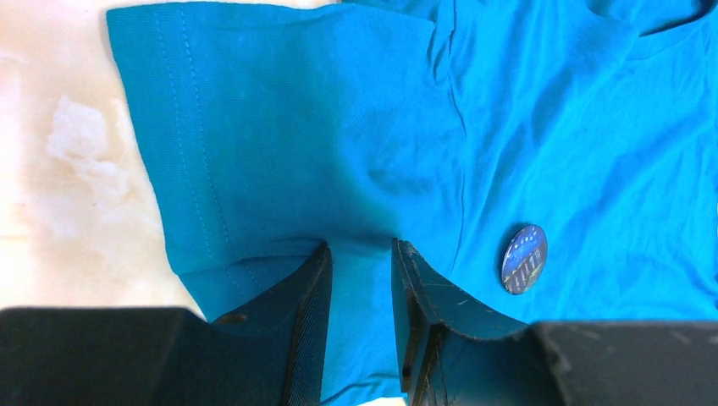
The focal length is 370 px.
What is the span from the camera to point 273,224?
0.144 m

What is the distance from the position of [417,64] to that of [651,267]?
0.969ft

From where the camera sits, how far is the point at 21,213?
0.104 metres

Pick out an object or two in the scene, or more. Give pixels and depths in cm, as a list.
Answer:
- T-shirt (593,126): 24.9 cm

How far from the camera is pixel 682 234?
0.336m

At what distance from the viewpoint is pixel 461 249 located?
0.637 ft

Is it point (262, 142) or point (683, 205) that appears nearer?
point (262, 142)

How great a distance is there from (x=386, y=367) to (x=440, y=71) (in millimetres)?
145

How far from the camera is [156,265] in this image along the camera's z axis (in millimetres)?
123

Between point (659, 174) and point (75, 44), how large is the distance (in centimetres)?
38.8

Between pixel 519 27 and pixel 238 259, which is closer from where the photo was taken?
pixel 238 259

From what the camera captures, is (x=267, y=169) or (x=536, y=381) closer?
(x=536, y=381)

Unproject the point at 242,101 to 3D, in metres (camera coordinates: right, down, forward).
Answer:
(-0.045, -0.037, 0.134)

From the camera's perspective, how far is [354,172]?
153mm

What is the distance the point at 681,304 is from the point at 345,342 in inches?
13.98

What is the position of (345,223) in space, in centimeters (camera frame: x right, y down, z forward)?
(-0.9, 0.9, 15.7)

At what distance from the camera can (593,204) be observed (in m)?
0.264

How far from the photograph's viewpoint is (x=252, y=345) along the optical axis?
4.5cm
